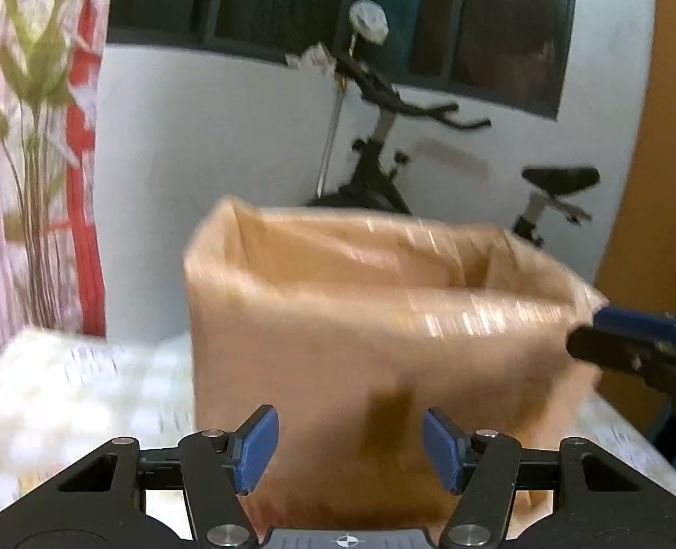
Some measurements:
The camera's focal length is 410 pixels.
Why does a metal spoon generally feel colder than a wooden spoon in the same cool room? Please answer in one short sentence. Metal conducts heat away from the hand more quickly than wood does.
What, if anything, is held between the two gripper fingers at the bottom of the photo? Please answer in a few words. Nothing; the fingers are open.
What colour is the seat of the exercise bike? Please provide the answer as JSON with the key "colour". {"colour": "black"}
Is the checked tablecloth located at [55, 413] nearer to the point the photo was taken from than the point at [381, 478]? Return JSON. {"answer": false}
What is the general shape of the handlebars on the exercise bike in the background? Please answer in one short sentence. The handlebars are elongated and curved, extending outward like horns.
